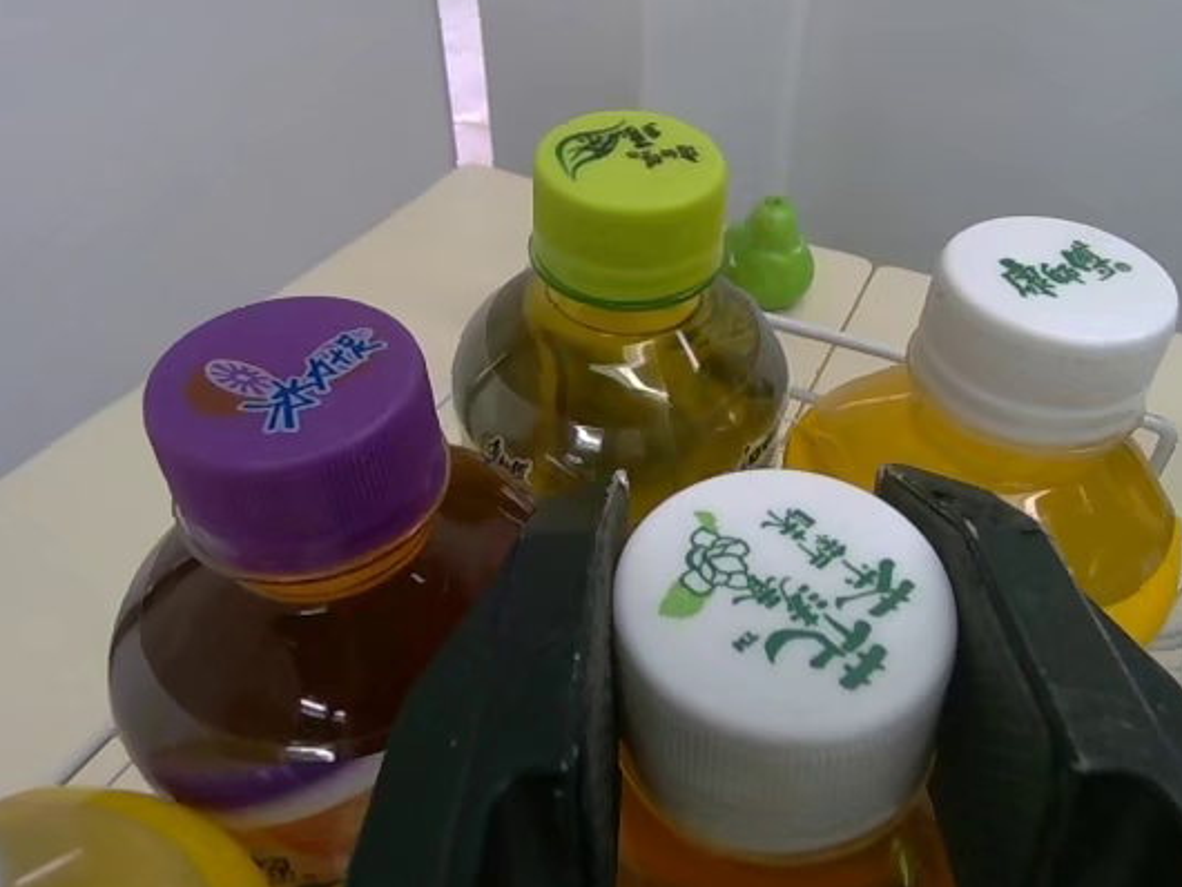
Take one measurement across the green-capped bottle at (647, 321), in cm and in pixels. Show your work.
True span ≈ 5.0 cm
Opposite edges: (524, 272), (785, 377)
Span in pixels = √((785 − 524)² + (377 − 272)²) = 281 px
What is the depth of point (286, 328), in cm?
10.3
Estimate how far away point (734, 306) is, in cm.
15.8
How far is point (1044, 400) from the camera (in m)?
0.108
